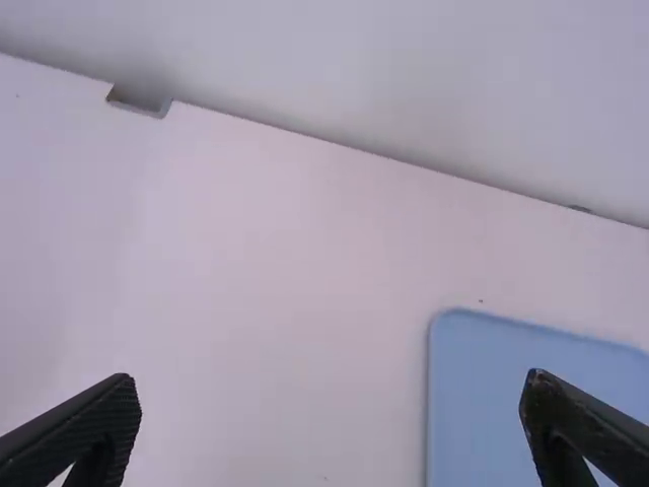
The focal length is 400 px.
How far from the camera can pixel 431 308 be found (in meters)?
0.41

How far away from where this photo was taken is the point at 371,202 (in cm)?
45.3

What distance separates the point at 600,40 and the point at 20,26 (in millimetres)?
583

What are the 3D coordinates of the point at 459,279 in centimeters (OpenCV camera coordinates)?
(14.6, 3.4, 43.3)

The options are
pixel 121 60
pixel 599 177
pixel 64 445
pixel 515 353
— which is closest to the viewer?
pixel 64 445

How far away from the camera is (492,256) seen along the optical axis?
458 millimetres

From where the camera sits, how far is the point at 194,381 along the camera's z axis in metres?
0.33

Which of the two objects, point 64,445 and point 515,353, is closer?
point 64,445

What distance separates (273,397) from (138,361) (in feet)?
0.38

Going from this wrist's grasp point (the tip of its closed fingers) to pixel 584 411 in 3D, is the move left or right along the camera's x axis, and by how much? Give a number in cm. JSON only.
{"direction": "right", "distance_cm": 4.6}

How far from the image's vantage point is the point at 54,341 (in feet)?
1.04

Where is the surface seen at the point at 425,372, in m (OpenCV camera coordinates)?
(0.094, 0.118, 0.375)

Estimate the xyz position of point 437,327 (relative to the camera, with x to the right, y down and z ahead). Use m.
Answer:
(0.111, 0.079, 0.395)

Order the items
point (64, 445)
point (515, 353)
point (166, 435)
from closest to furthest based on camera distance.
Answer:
point (64, 445) < point (166, 435) < point (515, 353)

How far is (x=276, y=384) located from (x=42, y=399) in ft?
0.58

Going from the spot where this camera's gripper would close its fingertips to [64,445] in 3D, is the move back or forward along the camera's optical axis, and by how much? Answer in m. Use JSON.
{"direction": "back", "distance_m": 0.025}

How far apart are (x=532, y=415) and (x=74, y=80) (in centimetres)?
52.8

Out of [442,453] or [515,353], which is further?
[515,353]

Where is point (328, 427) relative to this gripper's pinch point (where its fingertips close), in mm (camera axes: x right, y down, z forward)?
(1, 116, 239)

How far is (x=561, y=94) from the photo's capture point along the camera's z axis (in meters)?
0.40

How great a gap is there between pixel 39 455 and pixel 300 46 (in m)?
0.41

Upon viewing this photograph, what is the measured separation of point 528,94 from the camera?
41.0 cm

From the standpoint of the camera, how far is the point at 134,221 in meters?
0.38

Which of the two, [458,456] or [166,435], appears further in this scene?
[458,456]

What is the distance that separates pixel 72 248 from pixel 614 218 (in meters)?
0.67

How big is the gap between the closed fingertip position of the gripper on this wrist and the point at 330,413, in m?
0.27

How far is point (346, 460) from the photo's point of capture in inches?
12.84
